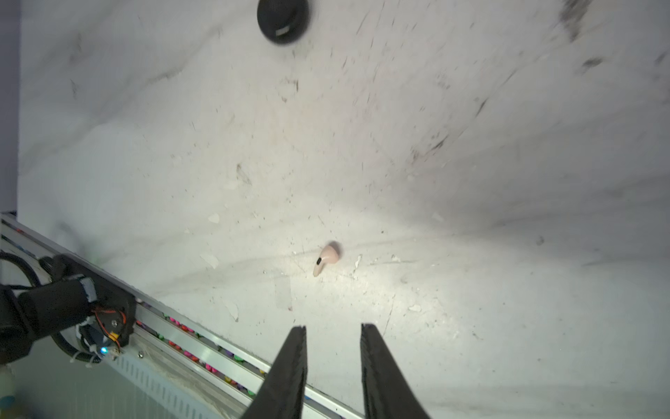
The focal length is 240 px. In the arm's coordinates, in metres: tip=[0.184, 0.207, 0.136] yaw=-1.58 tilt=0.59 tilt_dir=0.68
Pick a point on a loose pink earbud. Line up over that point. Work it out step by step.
Loose pink earbud: pixel (326, 255)
Spot straight below the gripper: (382, 261)
Gap right in the picture: about -0.046 m
Gap up in the picture: about 0.005 m
Picture right, in the arm's axes = (cos(yaw), sin(yaw)) = (cos(-1.58), sin(-1.58)) = (-0.009, -1.000)
Picture up, in the arm's axes = (-sin(yaw), cos(yaw)) = (1.000, -0.009)
Move = gap right * picture right + gap up * picture up = -0.046 * (-0.009, -1.000) + 0.005 * (1.000, -0.009) = (0.005, 0.046) m
New position = tip + move = (0.184, 0.207) + (0.005, 0.046) = (0.189, 0.253) m
Distance to move = sqrt(0.005^2 + 0.046^2) = 0.046 m
Already lined up (within 0.02 m)? 0.046 >= 0.02, so no
